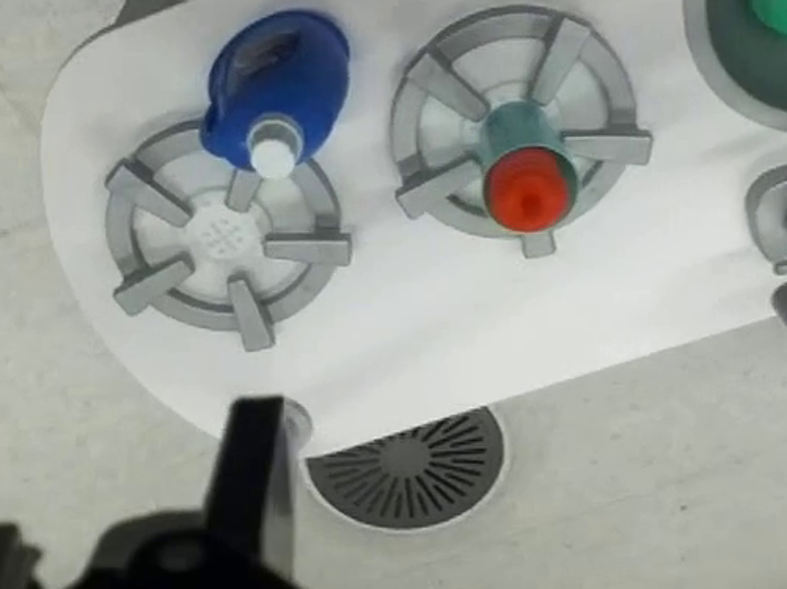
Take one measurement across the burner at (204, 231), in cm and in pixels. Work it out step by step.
Actual size: about 12.9 cm
Opposite edges: (108, 202), (334, 270)
Size in pixels = sqrt((334 - 108)^2 + (270 - 202)^2) = 236 px
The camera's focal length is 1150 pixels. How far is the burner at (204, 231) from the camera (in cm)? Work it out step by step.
Distance = focal length * actual size / size in pixels = 1150 * 12.9 / 236 = 62.9 cm
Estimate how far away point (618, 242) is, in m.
0.656
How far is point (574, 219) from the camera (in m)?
0.633
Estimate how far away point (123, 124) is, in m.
0.614
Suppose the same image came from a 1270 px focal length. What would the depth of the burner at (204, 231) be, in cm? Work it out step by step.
Distance = focal length * actual size / size in pixels = 1270 * 12.9 / 236 = 69.4 cm
